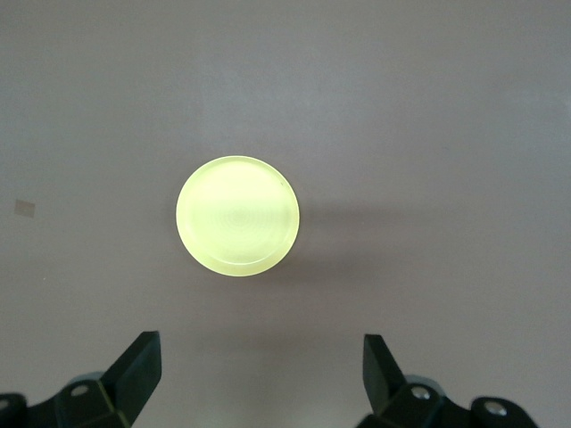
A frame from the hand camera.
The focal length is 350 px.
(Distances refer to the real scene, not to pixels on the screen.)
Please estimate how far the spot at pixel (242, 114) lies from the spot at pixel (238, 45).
The 3D distance between the spot at pixel (242, 114) and the spot at pixel (238, 45) comes to 9.6 cm.
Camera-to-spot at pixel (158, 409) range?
The camera depth at the spot at pixel (158, 409) is 59.7 cm.
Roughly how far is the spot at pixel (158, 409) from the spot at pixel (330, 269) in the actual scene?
A string stretched from the spot at pixel (158, 409) to the spot at pixel (330, 269) would measure 39.0 cm.
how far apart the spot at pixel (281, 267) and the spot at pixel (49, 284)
Between the spot at pixel (281, 267) and the spot at pixel (49, 284), the distance is 37.7 cm.
